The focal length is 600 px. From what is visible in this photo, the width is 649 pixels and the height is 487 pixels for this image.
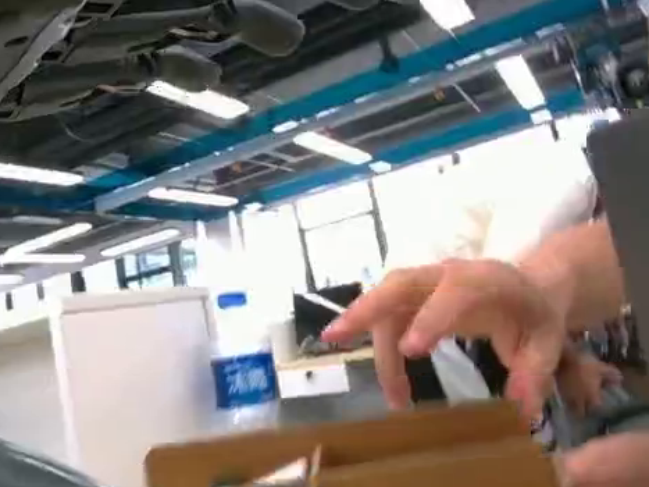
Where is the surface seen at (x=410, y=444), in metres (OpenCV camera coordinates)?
(0.037, 0.086, 0.256)

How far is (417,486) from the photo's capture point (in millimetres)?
233

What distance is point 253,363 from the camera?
564mm

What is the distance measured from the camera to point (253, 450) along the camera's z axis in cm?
27.4

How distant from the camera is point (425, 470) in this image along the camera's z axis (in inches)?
9.18

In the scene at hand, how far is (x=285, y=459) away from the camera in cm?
27.0

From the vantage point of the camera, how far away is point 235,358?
56.1 cm

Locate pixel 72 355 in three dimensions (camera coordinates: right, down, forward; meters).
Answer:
(-0.210, 0.093, 0.488)

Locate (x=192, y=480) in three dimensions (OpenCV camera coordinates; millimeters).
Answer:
(-62, 112, 277)

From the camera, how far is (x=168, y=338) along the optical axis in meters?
0.55

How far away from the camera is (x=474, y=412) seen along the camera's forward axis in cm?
25.2

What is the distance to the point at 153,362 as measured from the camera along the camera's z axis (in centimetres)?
53.3
